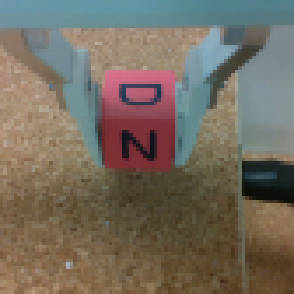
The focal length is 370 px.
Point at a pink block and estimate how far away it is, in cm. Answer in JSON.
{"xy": [138, 127], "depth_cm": 17.6}
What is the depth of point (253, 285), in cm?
38.4
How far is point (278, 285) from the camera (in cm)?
38.4
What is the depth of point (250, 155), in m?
0.478
